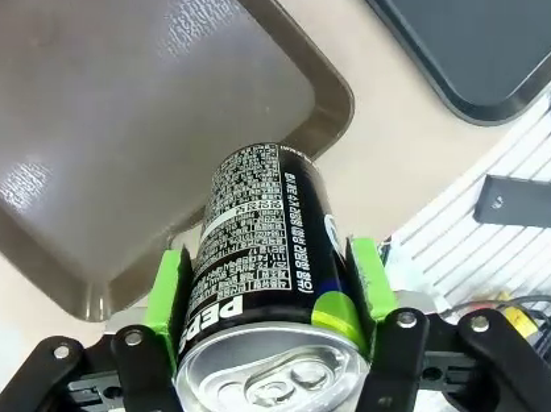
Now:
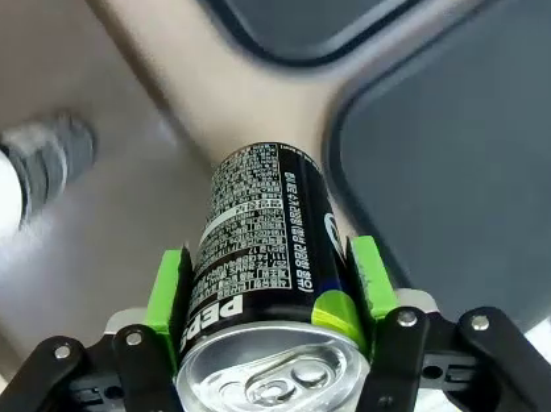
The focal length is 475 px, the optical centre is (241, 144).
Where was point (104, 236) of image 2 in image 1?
[83, 30]
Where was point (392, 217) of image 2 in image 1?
out of view
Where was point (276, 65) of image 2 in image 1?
out of view
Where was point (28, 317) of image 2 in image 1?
[9, 158]
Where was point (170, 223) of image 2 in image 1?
out of view
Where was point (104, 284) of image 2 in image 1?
[88, 89]
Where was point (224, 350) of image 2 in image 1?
moved
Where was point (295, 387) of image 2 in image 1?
moved
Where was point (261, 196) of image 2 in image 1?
moved
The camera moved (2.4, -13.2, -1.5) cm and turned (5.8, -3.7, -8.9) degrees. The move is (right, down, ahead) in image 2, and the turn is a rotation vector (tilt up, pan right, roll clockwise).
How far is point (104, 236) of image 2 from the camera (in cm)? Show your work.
Match in image 1: (83, 30)
Lens distortion: too large to triangulate
Depth by eye ~ 34.5 cm
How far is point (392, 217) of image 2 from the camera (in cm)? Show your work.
Match in image 1: out of view, so can't triangulate
Depth by eye ~ 33.0 cm
